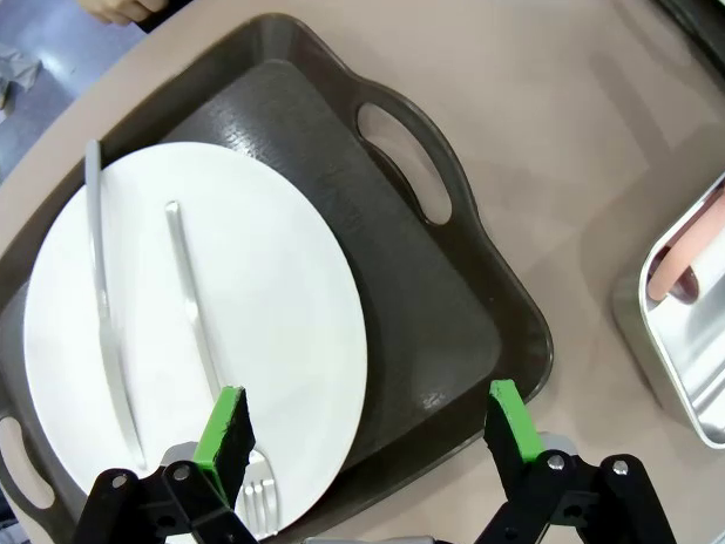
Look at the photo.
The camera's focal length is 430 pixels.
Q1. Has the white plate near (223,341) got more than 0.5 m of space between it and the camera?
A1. Nope

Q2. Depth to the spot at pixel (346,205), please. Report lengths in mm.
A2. 252 mm

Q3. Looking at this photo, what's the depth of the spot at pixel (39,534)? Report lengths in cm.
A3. 25.4 cm

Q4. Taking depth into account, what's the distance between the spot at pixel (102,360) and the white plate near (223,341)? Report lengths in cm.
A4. 9.6 cm

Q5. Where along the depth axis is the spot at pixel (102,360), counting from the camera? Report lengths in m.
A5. 0.249 m

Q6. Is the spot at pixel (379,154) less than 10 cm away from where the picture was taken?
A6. Nope

